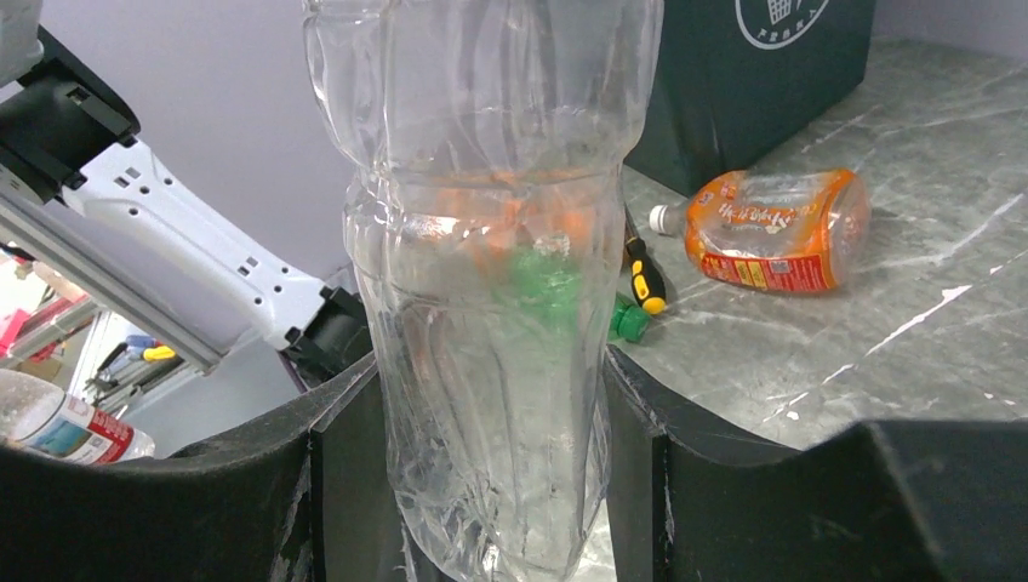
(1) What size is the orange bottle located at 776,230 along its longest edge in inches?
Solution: 7.5 inches
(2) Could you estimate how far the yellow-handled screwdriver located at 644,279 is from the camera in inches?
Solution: 20.0 inches
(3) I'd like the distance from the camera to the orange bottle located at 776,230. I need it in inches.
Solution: 18.0 inches
